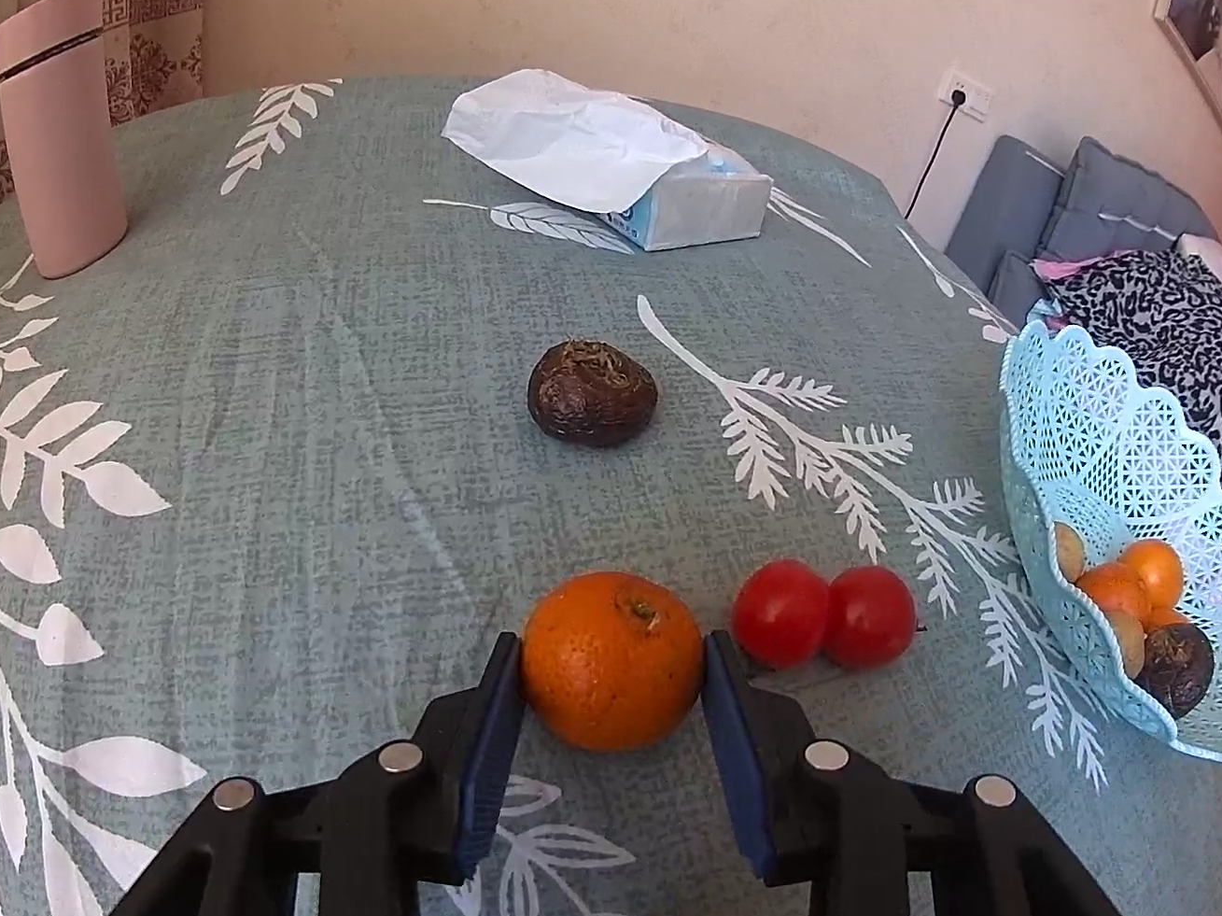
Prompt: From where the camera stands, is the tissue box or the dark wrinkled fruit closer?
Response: The dark wrinkled fruit.

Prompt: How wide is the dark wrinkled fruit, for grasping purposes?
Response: 1.6 inches.

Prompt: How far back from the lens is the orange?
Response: 4.1 inches.

